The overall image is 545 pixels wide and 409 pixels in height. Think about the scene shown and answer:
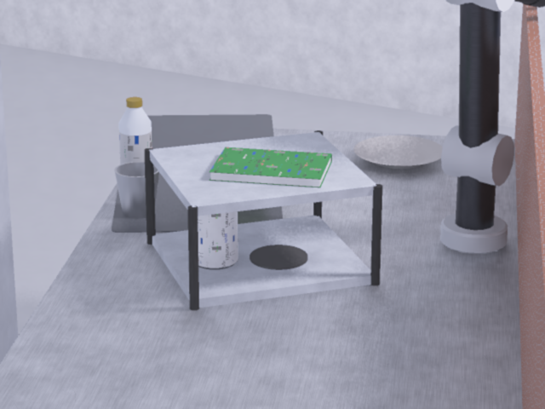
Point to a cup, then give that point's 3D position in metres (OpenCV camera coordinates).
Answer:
(134, 188), at (-0.241, -0.027, 2.729)

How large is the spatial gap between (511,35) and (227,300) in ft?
9.26

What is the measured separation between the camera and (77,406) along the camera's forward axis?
212.6cm

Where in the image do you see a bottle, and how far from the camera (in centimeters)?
(134, 132), 290.1 centimeters

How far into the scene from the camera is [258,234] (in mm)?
2656

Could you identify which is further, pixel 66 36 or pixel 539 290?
pixel 66 36

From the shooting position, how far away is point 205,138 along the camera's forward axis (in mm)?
3164

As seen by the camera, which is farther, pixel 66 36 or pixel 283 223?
pixel 66 36

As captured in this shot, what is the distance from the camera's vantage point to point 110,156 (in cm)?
487.1

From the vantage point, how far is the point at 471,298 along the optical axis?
2453mm

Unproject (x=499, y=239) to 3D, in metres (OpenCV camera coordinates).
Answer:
(0.379, 0.058, 2.619)

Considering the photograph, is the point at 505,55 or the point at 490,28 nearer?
the point at 490,28

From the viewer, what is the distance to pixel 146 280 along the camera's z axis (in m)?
2.52

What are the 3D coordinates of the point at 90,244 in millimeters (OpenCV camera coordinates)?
(-308, 67, 2656)

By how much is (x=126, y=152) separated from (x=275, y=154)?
47.5 centimetres

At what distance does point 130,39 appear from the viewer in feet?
18.93

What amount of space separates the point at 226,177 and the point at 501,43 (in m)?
2.77

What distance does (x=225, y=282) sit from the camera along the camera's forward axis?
2472 millimetres

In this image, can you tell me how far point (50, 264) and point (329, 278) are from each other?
5.688ft
